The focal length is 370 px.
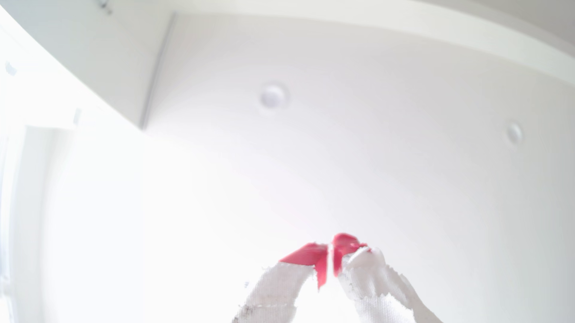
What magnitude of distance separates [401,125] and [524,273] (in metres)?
0.37

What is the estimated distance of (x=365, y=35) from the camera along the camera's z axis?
0.61 m

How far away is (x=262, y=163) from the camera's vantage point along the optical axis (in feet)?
1.88

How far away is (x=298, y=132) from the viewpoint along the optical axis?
580 millimetres

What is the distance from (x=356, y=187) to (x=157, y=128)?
344mm

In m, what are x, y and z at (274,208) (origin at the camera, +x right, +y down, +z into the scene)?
(-0.042, 0.060, 0.562)

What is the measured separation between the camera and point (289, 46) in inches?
23.85

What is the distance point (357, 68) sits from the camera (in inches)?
23.62

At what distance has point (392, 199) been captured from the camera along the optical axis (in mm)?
564

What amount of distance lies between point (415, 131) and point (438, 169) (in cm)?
7.5

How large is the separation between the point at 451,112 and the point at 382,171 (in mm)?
167

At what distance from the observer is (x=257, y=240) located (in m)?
0.55

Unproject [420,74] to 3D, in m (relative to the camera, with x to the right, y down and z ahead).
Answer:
(0.208, -0.167, 0.601)

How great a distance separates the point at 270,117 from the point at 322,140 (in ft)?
0.30

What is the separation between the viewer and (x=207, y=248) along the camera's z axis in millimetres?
552

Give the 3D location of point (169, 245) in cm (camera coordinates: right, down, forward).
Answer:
(-21.4, 12.3, 55.3)

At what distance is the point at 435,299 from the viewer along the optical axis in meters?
0.54

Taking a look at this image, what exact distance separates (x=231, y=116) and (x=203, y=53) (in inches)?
5.32
